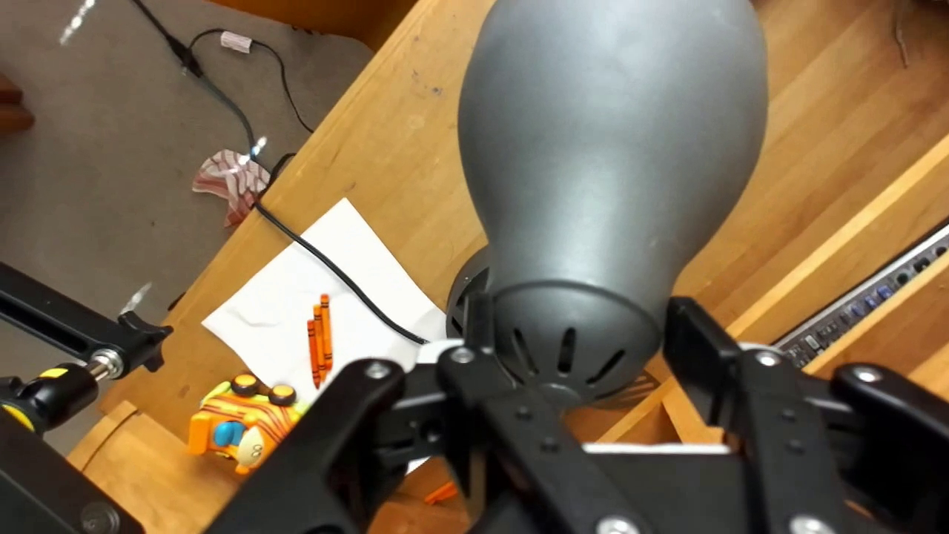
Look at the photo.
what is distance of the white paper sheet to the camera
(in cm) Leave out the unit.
59.3
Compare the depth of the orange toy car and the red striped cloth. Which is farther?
red striped cloth
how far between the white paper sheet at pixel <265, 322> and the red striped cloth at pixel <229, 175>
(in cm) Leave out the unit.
79.4
